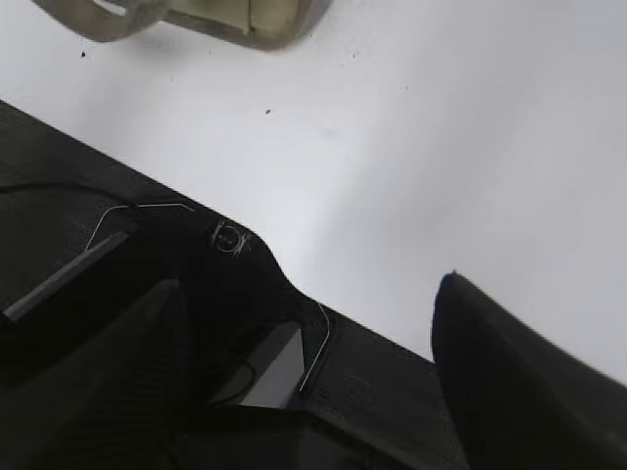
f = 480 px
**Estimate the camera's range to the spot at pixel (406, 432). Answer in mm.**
1073 millimeters

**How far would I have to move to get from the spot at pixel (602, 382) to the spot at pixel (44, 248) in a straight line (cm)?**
127.9 centimeters

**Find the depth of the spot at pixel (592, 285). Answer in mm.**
333 millimeters

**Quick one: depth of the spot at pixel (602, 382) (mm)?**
75 millimeters

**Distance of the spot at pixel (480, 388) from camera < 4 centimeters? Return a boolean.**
false

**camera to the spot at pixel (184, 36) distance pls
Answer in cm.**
36.2 centimeters

